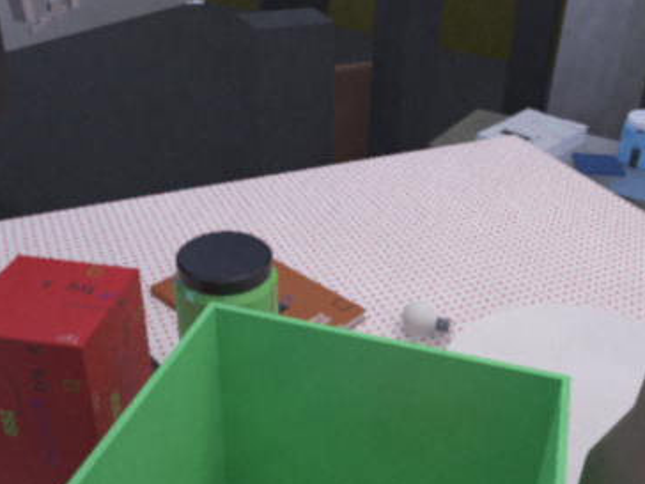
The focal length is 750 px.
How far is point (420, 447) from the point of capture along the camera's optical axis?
429 mm

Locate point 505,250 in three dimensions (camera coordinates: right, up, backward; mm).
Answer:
(200, -10, -815)

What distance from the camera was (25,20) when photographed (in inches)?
26.67

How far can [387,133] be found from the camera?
2.210 m

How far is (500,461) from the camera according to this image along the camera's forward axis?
0.416 metres

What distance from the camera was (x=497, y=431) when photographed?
406mm

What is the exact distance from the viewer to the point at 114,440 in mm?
338

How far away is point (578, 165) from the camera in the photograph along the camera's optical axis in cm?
144.7

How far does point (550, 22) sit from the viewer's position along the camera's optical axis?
8.831 feet

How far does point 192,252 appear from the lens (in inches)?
21.13
